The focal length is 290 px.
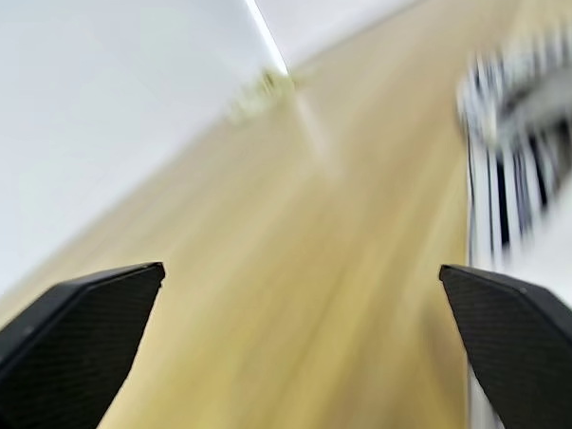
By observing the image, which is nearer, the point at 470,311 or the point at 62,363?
the point at 62,363

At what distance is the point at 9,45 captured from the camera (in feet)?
1.741

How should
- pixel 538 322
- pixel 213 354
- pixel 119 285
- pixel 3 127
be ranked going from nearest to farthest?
pixel 538 322, pixel 119 285, pixel 213 354, pixel 3 127

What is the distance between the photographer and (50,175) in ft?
1.872

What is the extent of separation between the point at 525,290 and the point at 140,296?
101mm

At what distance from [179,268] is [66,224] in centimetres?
44.3

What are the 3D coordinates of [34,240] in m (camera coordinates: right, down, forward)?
(-0.471, 0.050, 0.555)

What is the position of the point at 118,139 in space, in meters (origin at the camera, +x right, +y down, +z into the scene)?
(-0.359, -0.160, 0.646)

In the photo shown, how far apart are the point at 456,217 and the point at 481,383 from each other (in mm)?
114

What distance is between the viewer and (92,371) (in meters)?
0.065

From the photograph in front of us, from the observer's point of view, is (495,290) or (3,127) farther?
(3,127)

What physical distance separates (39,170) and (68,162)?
0.049m

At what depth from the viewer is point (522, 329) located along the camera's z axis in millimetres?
59

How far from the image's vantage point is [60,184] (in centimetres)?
58.1

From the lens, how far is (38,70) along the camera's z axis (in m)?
0.559

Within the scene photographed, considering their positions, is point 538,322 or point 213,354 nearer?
point 538,322

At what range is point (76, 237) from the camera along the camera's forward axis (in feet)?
1.989

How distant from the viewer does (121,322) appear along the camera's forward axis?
77mm

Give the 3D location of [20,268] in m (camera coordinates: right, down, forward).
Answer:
(-0.490, 0.100, 0.541)

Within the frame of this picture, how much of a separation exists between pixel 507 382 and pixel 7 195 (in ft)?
2.370

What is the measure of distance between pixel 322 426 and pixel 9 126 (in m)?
0.698

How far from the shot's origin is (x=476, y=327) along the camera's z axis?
2.99 inches

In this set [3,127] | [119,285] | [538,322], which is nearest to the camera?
[538,322]
